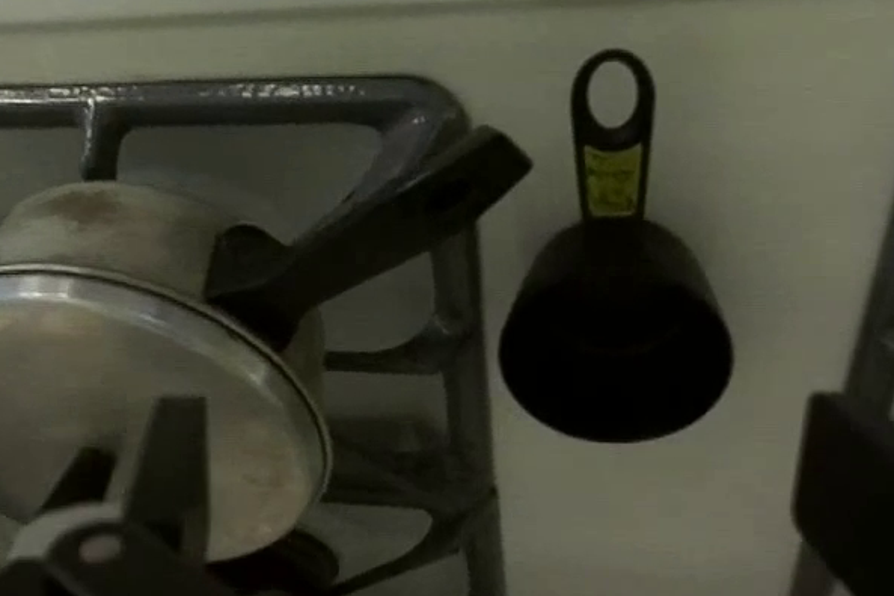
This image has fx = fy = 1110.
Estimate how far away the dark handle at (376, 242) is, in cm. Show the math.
Real span ~ 2.3 cm
Edges: (354, 204), (391, 268)
Span in pixels = sqrt((391 - 354)**2 + (268 - 204)**2) = 74 px
Distance from the camera = focal length * real span / span in pixels = 1110 * 2.3 / 74 = 34.5 cm
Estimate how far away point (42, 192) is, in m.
0.404
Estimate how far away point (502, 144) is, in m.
0.304
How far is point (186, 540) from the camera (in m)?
0.127
